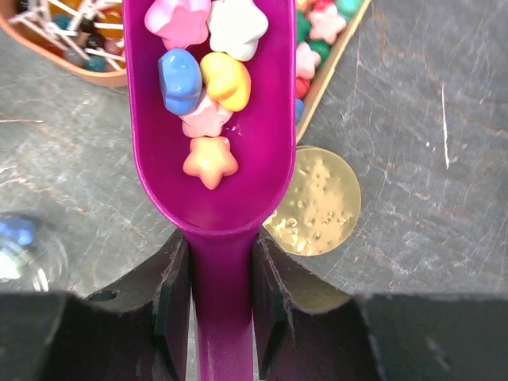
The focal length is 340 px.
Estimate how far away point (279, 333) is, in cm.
6.5
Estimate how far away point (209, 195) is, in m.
0.142
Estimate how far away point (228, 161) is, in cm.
14.6
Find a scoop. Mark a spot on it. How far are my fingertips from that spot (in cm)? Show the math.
Where the fingertips would meet: pixel (222, 230), depth ≈ 15.0 cm
Scoop: pixel (219, 216), depth ≈ 12.9 cm
Forward = object depth − fingertip depth = 12.9 − 15.0 = -2.1 cm
Right of the fingertips ≈ -0.1 cm
Down from the fingertips ≈ -0.8 cm
Total distance = √(forward² + right² + down²) = √((-2.1)² + (-0.1)² + (-0.8)²) = 2.2 cm
